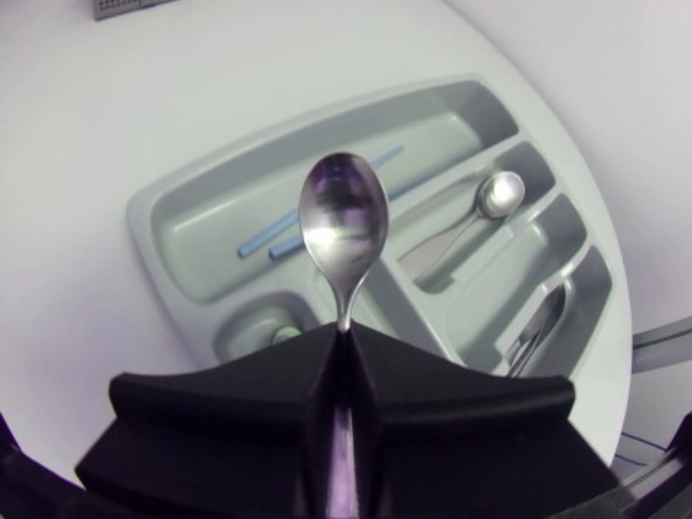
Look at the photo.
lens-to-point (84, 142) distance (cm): 18.8
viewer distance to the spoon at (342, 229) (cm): 10.1
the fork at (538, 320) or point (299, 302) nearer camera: point (299, 302)
